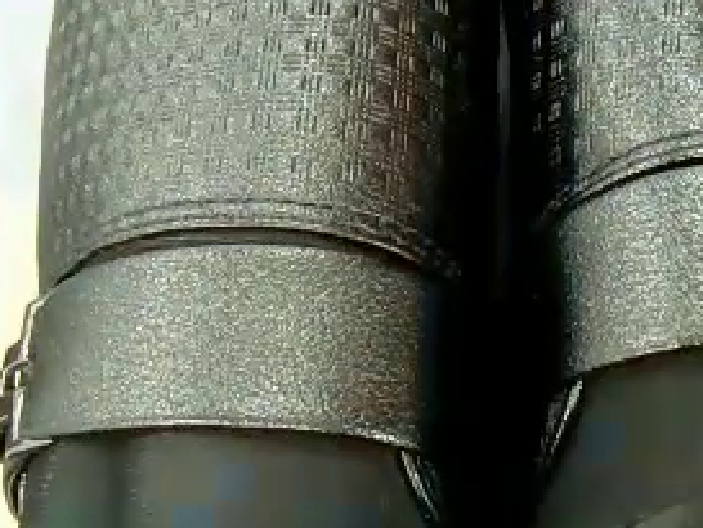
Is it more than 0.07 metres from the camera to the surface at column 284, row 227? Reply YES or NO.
YES

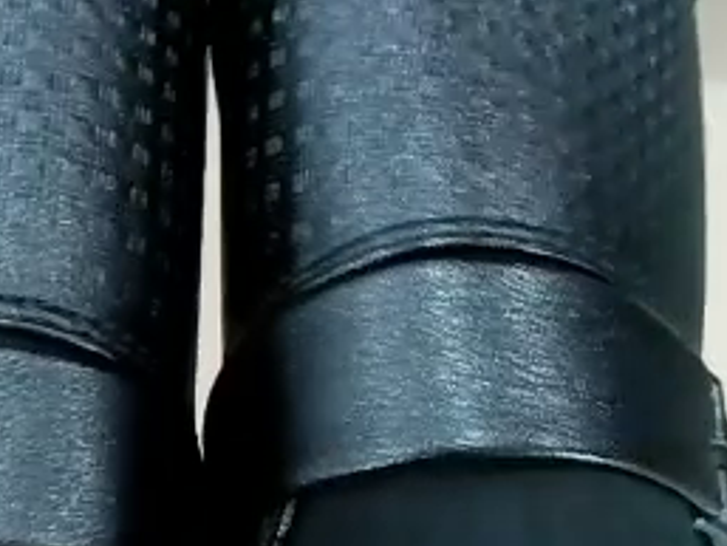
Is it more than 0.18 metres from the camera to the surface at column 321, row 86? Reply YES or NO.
NO

